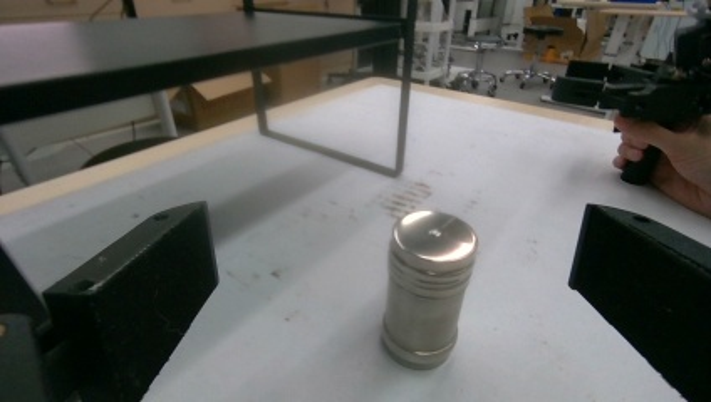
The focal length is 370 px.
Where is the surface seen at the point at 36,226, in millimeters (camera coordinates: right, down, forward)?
(-271, 21, 306)

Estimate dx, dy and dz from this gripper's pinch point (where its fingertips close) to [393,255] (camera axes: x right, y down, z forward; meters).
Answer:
(0.008, 0.018, 0.059)

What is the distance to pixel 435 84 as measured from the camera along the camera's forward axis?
120.52 inches

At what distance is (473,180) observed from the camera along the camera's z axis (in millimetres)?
384

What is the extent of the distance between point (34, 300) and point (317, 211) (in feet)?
0.680

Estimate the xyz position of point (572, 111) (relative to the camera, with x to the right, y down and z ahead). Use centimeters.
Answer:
(161.3, -67.4, 269.7)

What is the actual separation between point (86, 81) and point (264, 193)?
0.711ft

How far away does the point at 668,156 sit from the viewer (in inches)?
12.98

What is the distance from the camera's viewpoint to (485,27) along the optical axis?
14.435 feet

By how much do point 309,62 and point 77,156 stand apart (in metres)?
1.607

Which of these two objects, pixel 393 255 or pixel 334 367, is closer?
pixel 393 255

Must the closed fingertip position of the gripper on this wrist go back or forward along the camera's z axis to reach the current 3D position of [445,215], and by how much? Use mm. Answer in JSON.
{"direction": "forward", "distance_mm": 73}

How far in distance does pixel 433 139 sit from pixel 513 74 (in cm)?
339.7

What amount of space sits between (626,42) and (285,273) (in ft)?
10.122

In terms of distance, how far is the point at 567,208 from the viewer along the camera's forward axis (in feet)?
1.110

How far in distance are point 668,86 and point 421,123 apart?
0.278 meters

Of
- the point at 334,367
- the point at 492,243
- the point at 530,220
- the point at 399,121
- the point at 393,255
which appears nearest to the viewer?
the point at 393,255

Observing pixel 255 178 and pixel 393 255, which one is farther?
pixel 255 178

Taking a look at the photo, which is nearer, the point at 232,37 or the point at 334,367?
the point at 334,367

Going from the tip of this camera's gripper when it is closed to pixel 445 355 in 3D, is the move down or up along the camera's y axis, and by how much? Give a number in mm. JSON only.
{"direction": "down", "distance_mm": 75}

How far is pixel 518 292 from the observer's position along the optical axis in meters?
0.248

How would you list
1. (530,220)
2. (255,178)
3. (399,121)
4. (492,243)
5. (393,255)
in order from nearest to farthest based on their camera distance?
(393,255)
(492,243)
(530,220)
(399,121)
(255,178)

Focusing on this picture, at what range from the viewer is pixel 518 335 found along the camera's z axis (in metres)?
0.218

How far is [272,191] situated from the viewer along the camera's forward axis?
0.357 meters

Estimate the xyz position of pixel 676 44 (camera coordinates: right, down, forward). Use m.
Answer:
(0.278, -0.137, 0.314)

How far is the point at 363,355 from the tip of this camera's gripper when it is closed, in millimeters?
122

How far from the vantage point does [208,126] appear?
2256 millimetres
